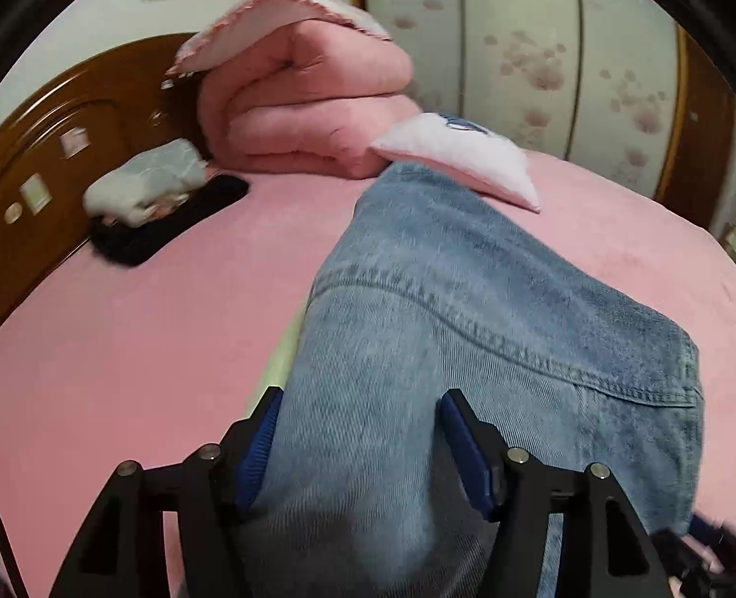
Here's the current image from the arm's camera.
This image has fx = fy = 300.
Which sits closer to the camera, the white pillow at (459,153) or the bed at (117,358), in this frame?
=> The bed
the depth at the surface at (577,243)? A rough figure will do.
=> About 463 mm
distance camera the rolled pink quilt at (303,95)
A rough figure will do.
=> About 546 mm
